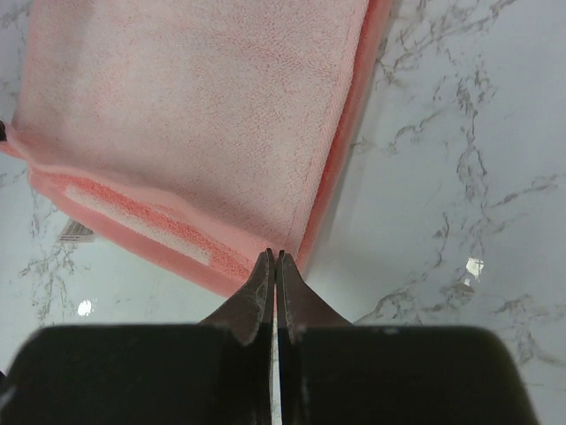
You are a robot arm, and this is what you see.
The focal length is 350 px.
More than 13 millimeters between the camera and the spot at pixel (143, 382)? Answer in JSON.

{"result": true}

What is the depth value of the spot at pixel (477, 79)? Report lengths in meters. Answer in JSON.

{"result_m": 0.148}

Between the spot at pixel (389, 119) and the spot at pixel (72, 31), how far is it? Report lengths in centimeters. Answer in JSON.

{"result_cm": 23.2}

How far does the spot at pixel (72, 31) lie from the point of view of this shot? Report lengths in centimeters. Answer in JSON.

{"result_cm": 24.3}

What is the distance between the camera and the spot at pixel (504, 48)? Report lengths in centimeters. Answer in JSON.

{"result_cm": 14.3}

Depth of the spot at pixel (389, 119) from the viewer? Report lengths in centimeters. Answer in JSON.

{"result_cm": 16.3}

